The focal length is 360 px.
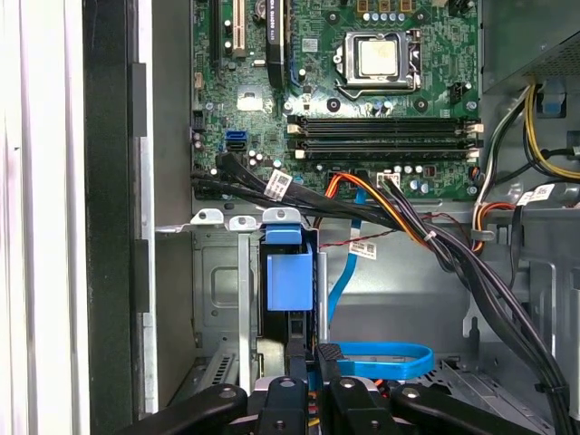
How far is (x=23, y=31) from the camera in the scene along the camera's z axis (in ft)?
1.07

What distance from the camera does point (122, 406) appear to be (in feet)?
0.49

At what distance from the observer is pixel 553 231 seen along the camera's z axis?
22.4 centimetres

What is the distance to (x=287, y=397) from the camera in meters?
0.10

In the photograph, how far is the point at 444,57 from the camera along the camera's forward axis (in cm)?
30.7

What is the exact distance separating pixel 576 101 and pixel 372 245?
0.776ft

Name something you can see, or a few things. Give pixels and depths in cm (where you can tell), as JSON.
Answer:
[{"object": "blue ribbon cable", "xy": [390, 370]}, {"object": "disk", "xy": [288, 284], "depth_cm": 16.7}, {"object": "green motherboard", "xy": [362, 91], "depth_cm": 30.6}]

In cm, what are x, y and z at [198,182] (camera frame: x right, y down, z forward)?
(-7.1, -3.2, 28.5)

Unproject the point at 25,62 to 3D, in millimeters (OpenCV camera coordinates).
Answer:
(-241, -147, 325)

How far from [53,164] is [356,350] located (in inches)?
12.15

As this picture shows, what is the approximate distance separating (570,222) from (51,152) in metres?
0.41

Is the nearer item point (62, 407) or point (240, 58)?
point (240, 58)

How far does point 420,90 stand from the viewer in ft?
1.01

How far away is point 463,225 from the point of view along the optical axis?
0.31m

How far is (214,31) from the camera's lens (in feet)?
0.99

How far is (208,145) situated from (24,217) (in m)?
0.19

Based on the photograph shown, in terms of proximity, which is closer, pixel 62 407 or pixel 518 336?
pixel 518 336

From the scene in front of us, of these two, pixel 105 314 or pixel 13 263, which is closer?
pixel 105 314
